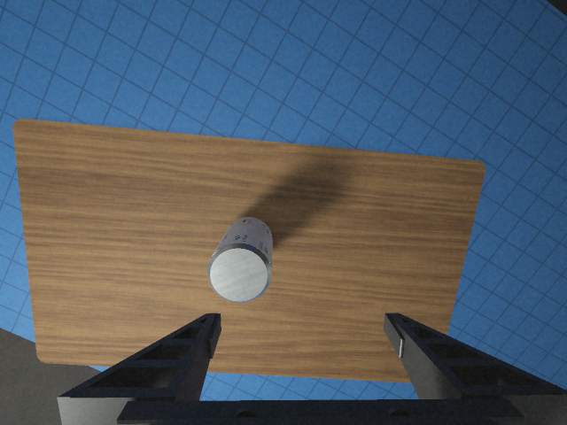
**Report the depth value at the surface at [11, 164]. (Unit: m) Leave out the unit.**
0.386

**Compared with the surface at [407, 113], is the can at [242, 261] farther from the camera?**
No

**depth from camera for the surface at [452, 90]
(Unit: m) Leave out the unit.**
0.382

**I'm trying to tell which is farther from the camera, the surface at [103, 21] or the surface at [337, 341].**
surface at [337, 341]

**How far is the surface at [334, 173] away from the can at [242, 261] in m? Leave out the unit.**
0.184

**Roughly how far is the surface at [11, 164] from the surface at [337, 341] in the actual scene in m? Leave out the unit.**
0.520

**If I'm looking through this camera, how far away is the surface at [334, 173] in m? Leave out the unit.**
0.400

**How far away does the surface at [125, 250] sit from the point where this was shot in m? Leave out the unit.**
0.415

